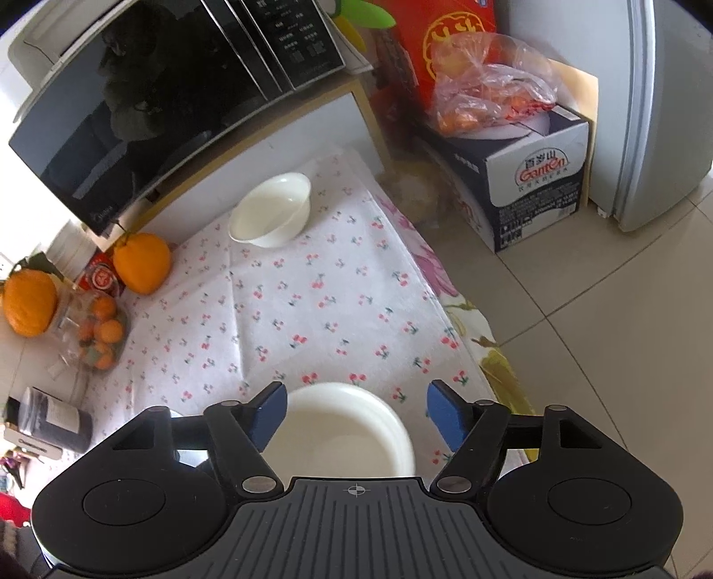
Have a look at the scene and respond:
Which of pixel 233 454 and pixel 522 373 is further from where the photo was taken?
pixel 522 373

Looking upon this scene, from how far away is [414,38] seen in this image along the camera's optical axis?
1.342ft

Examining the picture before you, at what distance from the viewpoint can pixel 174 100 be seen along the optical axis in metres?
0.31

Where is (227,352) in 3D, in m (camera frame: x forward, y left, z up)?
(0.325, 0.137, -0.048)

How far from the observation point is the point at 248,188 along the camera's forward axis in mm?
476

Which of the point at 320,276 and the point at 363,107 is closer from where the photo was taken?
the point at 320,276

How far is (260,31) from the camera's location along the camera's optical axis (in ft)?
0.90

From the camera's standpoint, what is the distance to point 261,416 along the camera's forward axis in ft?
0.31

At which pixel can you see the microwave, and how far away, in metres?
[156,103], 0.298 metres

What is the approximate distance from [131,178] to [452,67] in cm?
52.7

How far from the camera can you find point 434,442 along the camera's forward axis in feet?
0.69

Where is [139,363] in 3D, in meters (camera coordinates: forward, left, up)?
(0.375, 0.295, -0.076)

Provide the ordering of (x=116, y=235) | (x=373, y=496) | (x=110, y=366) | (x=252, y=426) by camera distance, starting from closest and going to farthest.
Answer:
1. (x=373, y=496)
2. (x=252, y=426)
3. (x=110, y=366)
4. (x=116, y=235)

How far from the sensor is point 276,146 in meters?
0.44

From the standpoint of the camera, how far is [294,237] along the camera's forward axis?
0.38 m

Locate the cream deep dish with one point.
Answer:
(343, 437)

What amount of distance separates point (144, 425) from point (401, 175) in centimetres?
65.8

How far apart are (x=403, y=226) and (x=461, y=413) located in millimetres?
268

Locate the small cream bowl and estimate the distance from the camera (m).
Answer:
(272, 209), 0.407 m

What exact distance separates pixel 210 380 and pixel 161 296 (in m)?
0.20
